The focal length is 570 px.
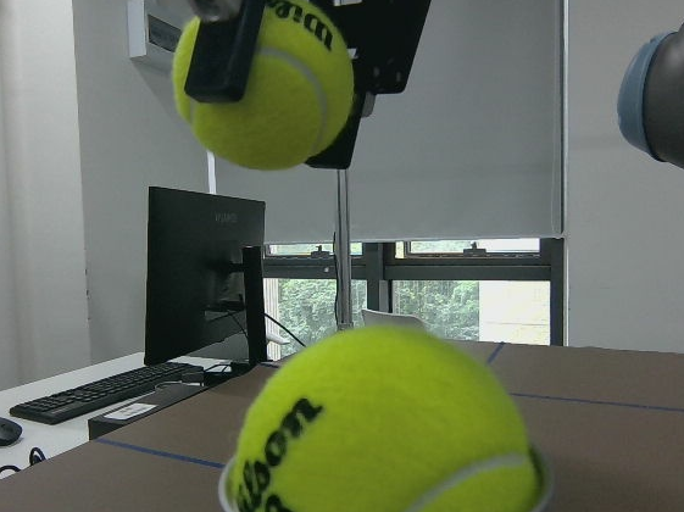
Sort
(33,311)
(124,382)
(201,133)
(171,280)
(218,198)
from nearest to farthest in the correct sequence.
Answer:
(201,133) → (171,280) → (218,198) → (124,382) → (33,311)

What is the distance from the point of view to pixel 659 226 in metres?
2.182

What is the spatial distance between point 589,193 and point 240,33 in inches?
91.44

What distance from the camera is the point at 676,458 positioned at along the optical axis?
25.14 inches

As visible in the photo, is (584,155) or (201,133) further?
(584,155)

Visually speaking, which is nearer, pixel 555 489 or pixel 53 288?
pixel 555 489

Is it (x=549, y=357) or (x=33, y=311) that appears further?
(x=33, y=311)

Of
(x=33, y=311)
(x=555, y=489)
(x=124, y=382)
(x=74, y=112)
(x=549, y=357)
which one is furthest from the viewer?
(x=33, y=311)

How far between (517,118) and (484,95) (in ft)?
0.571

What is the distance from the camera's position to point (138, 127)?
2.463 meters

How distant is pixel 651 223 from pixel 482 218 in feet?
2.133

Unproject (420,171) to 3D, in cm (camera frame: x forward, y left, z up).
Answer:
(259.2, -35.4, 38.4)

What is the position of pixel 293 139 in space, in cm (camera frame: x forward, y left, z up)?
(19.8, 1.7, 4.0)

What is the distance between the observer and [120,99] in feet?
7.736

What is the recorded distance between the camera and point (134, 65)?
244.1 cm

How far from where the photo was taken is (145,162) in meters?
2.502

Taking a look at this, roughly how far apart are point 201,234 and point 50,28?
1.574 meters

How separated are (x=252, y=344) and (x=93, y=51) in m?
1.637

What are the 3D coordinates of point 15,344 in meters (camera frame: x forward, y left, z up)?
(2.314, 1.363, -0.369)

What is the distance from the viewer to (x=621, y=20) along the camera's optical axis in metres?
2.192

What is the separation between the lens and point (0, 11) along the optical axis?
223.1 centimetres

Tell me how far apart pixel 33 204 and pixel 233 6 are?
7.879 ft

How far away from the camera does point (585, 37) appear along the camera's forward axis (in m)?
2.239
